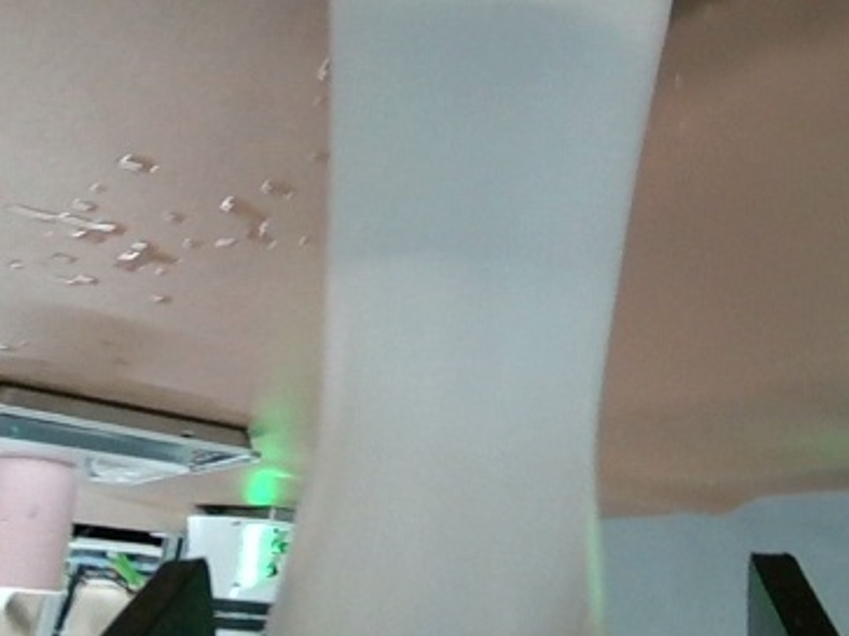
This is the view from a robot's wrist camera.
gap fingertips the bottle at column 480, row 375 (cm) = 4.7
